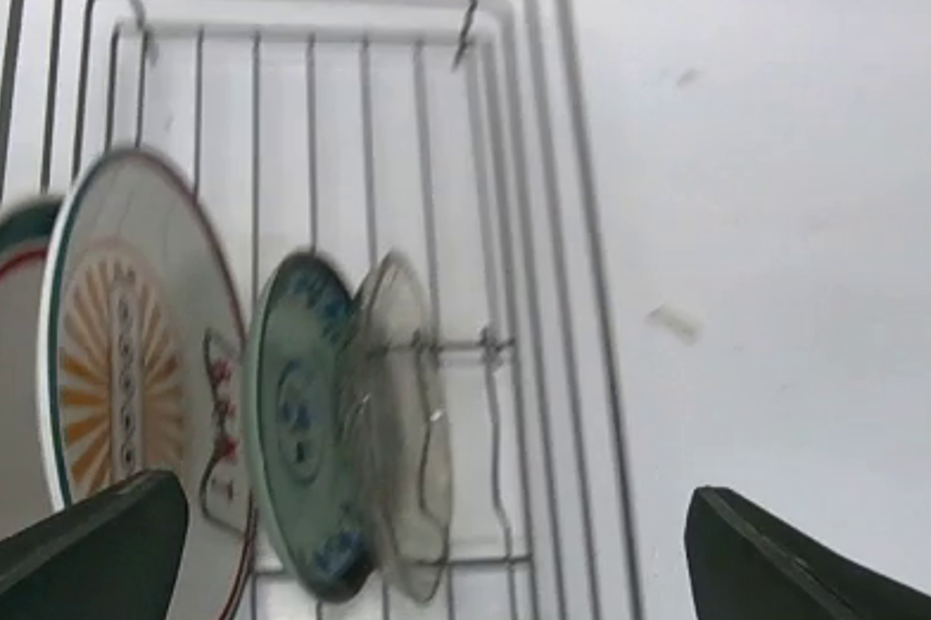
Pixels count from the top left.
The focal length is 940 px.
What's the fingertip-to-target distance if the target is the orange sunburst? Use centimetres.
24
